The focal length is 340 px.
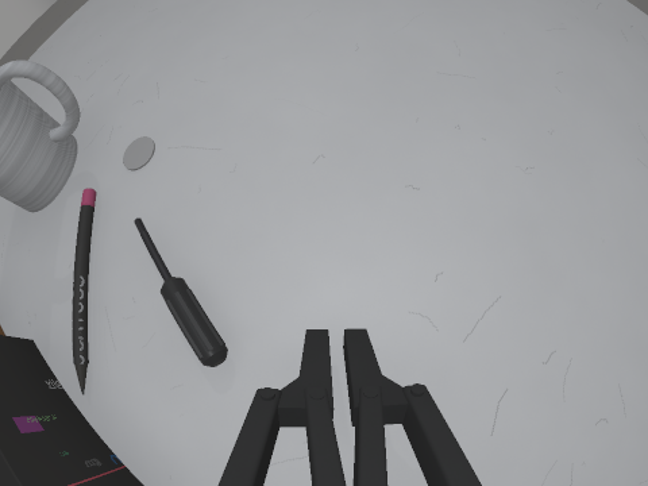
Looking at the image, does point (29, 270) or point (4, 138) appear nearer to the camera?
point (4, 138)

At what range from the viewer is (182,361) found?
5.67 inches

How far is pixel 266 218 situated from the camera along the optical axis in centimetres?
16.2

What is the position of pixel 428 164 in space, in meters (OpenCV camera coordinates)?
(0.052, -0.039, 0.161)

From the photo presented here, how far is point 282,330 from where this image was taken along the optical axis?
0.474 ft

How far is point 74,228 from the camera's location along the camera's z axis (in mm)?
175

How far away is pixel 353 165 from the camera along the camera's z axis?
16.5cm

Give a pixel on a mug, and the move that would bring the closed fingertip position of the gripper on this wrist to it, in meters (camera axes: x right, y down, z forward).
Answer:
[3,131], offset (-0.190, -0.104, -0.005)

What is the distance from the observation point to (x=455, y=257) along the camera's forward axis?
0.15 metres

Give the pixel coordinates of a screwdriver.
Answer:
(186, 309)

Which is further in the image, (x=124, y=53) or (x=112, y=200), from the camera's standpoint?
(x=124, y=53)

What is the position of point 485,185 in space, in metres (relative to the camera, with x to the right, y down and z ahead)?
(0.080, -0.028, 0.155)

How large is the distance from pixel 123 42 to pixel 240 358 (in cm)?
28.9

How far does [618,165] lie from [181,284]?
0.833ft

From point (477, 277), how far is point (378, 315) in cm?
4.8

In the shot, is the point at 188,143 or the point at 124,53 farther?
the point at 124,53

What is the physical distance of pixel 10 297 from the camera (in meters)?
0.17

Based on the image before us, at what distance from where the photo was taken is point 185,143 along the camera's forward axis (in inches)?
7.18

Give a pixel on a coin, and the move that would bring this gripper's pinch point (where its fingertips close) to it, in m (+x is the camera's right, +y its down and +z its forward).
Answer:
(139,153), offset (-0.117, -0.094, 0.050)

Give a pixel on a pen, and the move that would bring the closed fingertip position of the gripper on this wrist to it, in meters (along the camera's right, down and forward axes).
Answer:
(83, 286), offset (-0.138, -0.014, 0.022)

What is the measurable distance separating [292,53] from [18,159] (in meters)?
0.19
